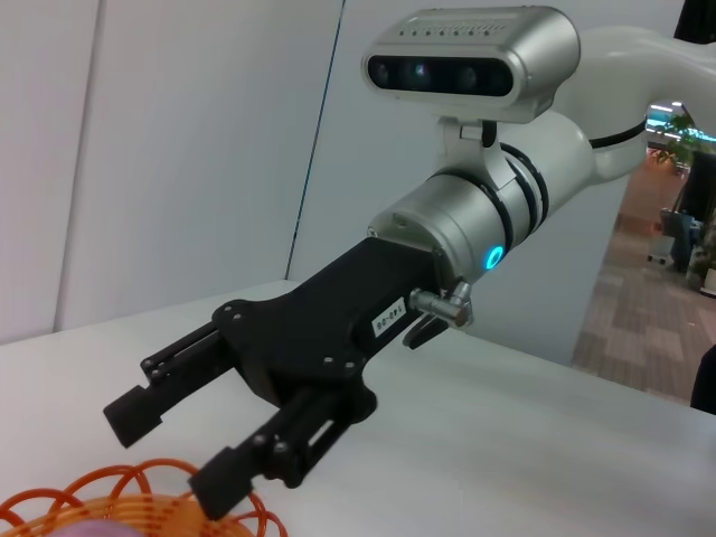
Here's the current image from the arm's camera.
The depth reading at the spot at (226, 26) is 64.3 cm.
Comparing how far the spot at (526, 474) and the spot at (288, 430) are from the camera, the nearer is the spot at (288, 430).
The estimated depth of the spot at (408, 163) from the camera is 83.6 cm.
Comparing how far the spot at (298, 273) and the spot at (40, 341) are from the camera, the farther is the spot at (298, 273).
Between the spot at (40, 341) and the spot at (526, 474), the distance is 38.2 cm.
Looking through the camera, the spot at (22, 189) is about 49.3 cm away.
